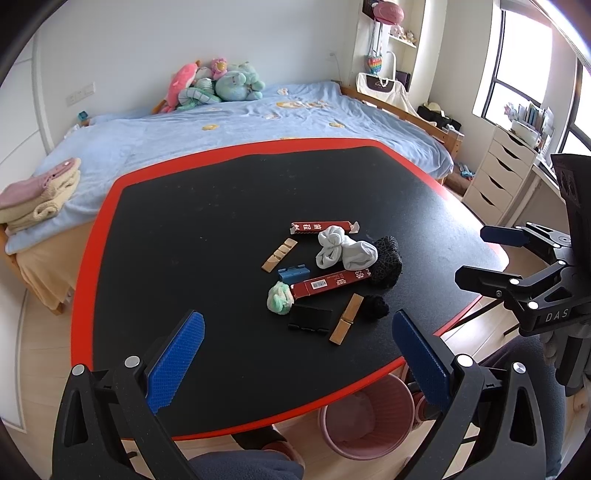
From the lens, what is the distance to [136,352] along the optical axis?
17.4 cm

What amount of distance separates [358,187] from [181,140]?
66.0cm

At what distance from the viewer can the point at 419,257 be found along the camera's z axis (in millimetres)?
295

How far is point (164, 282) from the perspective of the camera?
235 millimetres

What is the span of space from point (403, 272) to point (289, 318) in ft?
0.523

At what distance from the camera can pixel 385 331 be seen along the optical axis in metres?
0.219

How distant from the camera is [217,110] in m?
0.951

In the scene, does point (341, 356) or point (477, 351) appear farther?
point (477, 351)

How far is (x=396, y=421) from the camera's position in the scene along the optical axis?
383mm

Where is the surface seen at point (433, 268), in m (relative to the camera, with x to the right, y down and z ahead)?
(0.192, 0.026, 0.282)

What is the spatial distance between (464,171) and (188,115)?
2149 mm

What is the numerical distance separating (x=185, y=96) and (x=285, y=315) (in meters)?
1.330

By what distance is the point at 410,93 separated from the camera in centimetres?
150.2

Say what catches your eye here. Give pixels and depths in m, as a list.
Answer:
- black patterned sock [386, 260]: 0.243 m
- white sock [345, 249]: 0.247 m
- blue-covered bed [229, 125]: 0.779 m
- pink bin [364, 421]: 0.477 m
- green wad [279, 297]: 0.218 m

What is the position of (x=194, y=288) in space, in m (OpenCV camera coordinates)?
(-0.117, 0.042, 0.235)

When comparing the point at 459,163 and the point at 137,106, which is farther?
the point at 459,163

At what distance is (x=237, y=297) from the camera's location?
0.235 m

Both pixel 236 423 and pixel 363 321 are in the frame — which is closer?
pixel 236 423
